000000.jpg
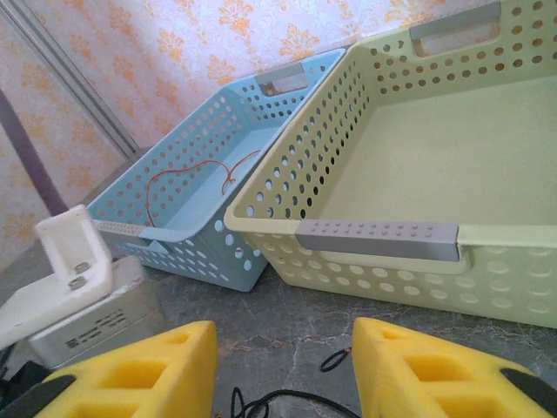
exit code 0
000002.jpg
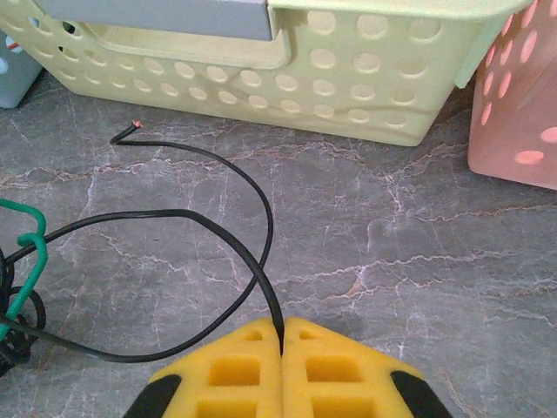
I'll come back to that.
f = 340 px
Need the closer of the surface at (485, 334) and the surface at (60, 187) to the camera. surface at (485, 334)
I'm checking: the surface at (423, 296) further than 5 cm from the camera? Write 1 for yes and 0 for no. 1
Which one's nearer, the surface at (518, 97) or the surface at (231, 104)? surface at (518, 97)
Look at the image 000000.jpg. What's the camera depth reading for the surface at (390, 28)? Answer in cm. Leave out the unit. 36.9
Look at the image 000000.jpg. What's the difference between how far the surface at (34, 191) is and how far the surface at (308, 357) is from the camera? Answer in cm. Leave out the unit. 42.0
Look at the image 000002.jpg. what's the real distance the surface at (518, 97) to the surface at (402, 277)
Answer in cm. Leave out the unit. 7.4
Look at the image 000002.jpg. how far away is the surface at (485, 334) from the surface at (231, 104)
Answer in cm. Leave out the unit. 14.1
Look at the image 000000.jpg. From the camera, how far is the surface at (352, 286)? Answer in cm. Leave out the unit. 22.3
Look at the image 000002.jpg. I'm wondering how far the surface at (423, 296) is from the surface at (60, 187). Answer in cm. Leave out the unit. 17.9
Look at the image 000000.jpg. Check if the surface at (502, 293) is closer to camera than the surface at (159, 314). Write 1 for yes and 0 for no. 0
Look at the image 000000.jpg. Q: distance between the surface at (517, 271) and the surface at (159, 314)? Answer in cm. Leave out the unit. 15.0
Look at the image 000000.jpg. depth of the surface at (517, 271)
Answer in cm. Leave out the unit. 14.5
